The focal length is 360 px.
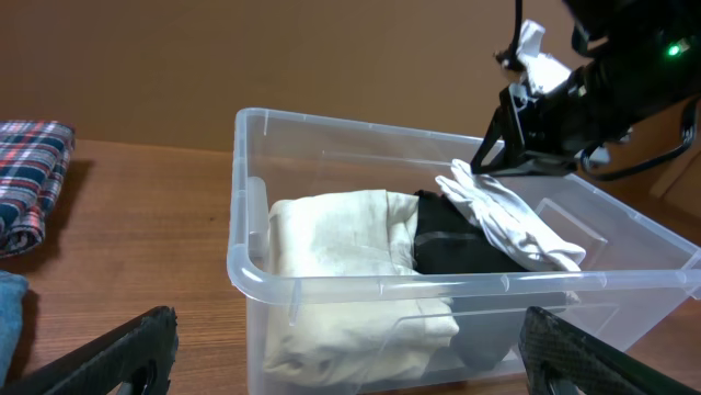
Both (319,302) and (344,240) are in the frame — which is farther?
(344,240)

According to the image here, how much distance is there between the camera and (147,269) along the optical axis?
0.33m

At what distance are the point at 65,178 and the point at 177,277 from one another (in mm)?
237

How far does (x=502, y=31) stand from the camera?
0.58 metres

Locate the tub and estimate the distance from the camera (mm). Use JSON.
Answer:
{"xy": [345, 318], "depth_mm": 194}

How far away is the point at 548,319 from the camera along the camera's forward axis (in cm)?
8.3

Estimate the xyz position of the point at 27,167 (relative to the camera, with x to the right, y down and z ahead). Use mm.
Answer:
(-322, -31, 349)

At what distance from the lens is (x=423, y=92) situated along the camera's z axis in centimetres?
61.5

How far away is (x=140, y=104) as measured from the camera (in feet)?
1.72

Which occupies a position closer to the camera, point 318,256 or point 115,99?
point 318,256

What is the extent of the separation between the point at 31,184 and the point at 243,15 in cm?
32.5

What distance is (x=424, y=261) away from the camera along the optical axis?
34.7 centimetres

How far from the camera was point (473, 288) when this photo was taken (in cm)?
19.0

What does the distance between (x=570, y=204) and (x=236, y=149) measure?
0.37 metres

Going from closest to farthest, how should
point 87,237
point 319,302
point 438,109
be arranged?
point 319,302 → point 87,237 → point 438,109

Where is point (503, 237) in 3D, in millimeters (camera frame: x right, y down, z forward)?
(137, 35, 322)

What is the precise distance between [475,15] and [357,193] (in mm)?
391

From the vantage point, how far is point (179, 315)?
0.973 ft
